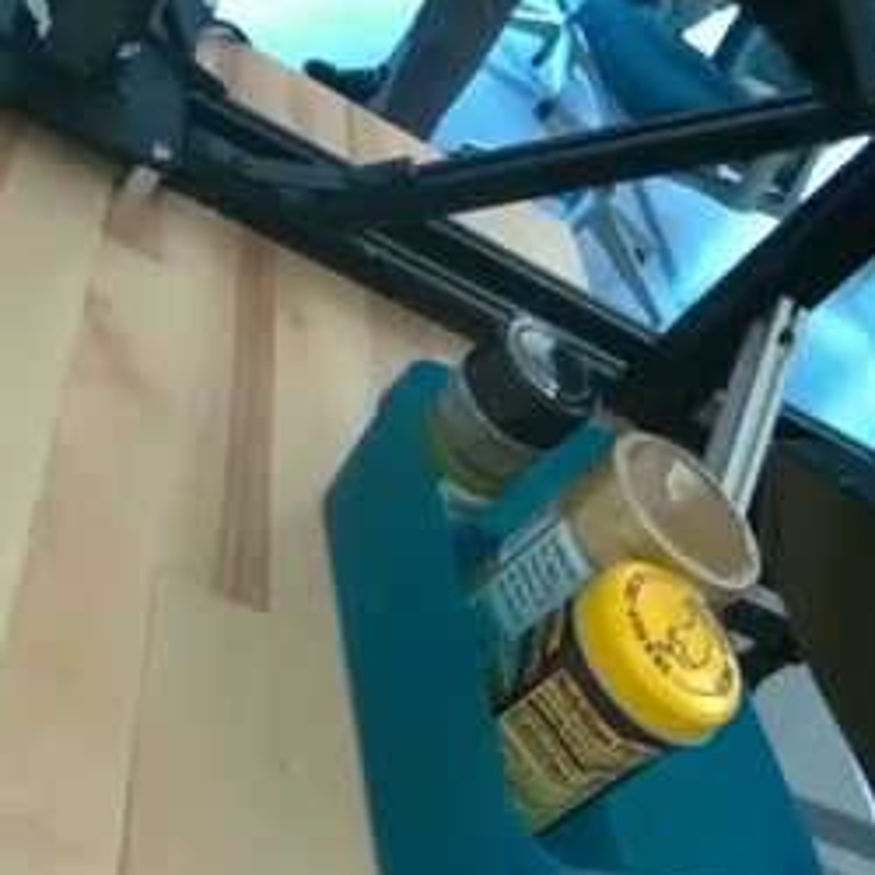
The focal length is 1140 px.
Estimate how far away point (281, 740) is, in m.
0.35
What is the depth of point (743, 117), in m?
0.52
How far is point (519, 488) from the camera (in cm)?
43.2
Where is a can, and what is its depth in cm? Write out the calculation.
Pixel: (617, 680)
Opposite edges: (501, 739), (719, 620)
Size in pixels = sqrt((719 - 501)^2 + (739 - 620)^2) = 248 px
Real size ≈ 7.0 cm
Distance from the camera = focal length * real size / size in pixels = 1140 * 7.0 / 248 = 32.2 cm
